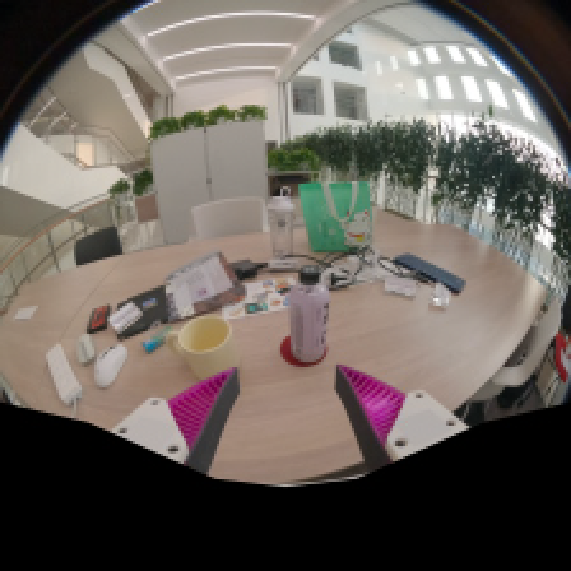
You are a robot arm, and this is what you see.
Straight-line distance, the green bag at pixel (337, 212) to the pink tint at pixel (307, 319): 554 mm.
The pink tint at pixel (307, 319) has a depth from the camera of 317 mm.
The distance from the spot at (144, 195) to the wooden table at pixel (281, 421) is 3469 mm.
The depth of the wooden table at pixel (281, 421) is 286 mm.
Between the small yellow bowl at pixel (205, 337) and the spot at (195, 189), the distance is 2905 mm.
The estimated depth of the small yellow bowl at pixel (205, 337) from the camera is 394 mm.
